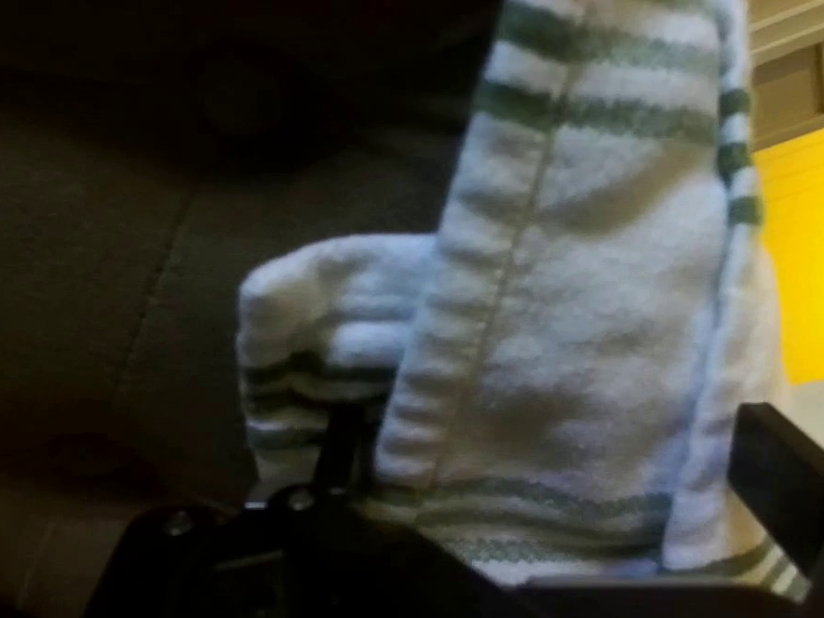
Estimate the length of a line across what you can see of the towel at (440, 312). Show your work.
Real size ~ 12.1 cm
Edge pixels: (240, 329), (774, 286)
Size in the image = sqrt((774 - 240)**2 + (329 - 286)**2) = 536 px
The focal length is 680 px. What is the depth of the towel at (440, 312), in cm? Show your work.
Depth = focal length * real size / size in the image = 680 * 12.1 / 536 = 15.4 cm
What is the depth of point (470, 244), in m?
0.131
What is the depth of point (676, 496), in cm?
16.5
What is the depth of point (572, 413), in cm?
15.2
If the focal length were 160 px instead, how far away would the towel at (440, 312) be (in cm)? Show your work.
Depth = focal length * real size / size in the image = 160 * 12.1 / 536 = 3.6 cm
